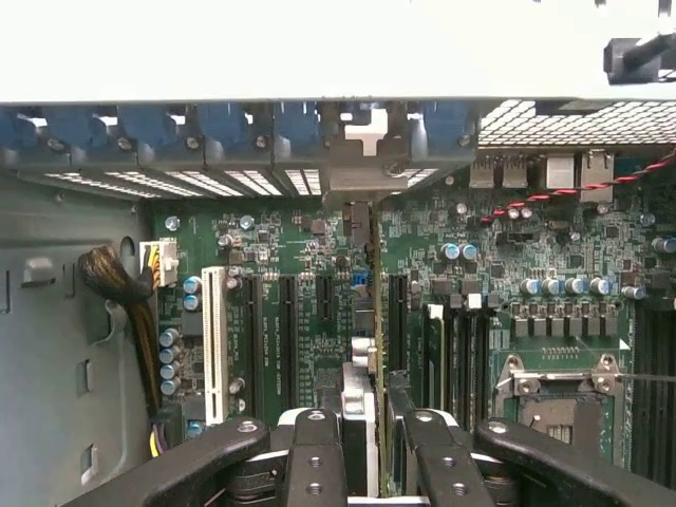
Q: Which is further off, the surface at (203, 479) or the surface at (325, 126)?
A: The surface at (325, 126) lies farther out.
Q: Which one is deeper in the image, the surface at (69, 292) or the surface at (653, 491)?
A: The surface at (69, 292) sits farther back.
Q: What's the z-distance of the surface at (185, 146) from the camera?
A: Roughly 12.3 cm.
